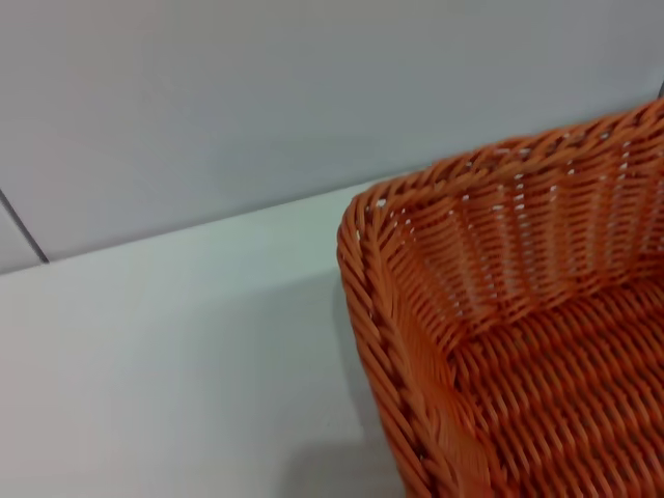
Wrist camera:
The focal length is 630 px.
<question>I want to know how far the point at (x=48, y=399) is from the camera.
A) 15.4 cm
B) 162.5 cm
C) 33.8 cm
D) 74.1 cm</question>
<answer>C</answer>
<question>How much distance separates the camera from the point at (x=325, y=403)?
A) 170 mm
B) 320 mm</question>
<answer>B</answer>
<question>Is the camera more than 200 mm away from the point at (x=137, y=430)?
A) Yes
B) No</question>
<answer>A</answer>
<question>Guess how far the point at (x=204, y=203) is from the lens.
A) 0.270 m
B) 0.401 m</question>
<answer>B</answer>
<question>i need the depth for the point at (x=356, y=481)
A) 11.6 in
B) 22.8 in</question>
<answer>A</answer>
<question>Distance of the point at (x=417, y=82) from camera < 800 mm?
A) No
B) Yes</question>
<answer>B</answer>
